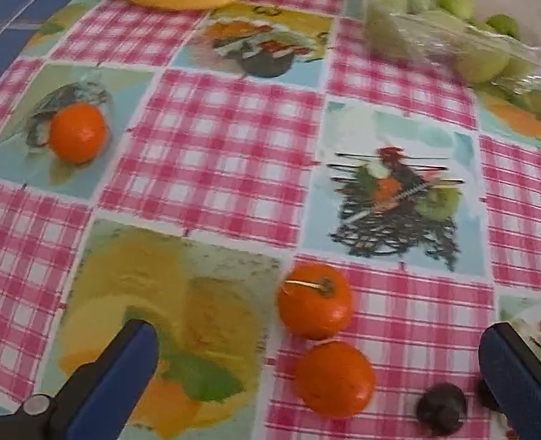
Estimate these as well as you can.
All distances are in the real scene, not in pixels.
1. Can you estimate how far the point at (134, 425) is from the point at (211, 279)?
8.9 cm
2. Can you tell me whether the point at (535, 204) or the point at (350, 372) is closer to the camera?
The point at (350, 372)
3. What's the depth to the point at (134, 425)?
16.5 cm
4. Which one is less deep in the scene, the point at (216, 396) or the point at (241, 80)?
The point at (216, 396)
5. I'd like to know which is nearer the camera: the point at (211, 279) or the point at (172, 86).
The point at (211, 279)
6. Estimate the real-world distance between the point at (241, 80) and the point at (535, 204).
24.1 cm
